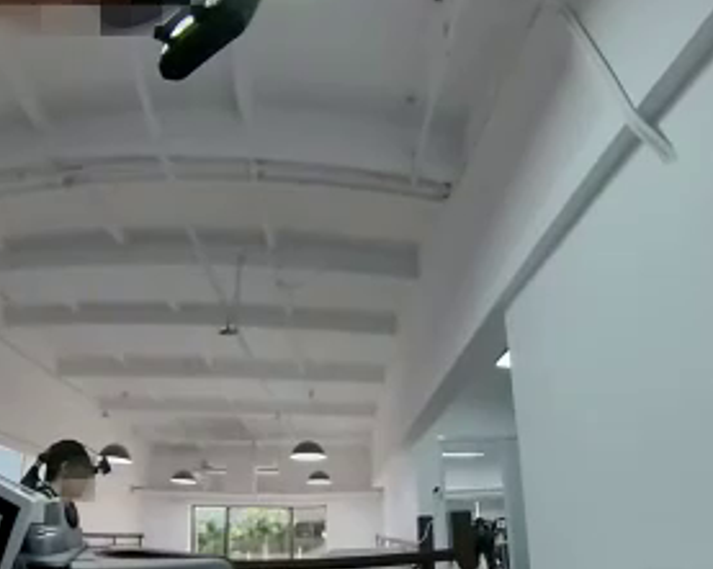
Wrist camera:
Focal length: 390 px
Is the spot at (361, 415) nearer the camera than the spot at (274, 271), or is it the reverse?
the spot at (274, 271)
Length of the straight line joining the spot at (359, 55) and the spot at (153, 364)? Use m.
about 5.16m
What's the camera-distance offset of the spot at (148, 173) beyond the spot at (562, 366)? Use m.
about 1.59m
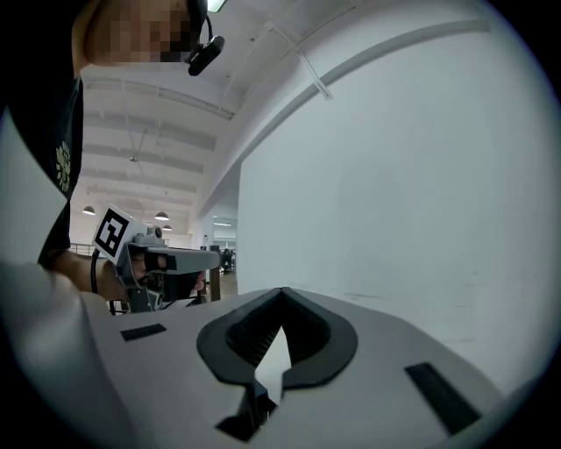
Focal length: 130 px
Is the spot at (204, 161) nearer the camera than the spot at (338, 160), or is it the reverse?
the spot at (338, 160)
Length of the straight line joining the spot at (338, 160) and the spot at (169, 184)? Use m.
about 5.48m
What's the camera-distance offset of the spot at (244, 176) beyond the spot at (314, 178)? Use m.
about 0.60m
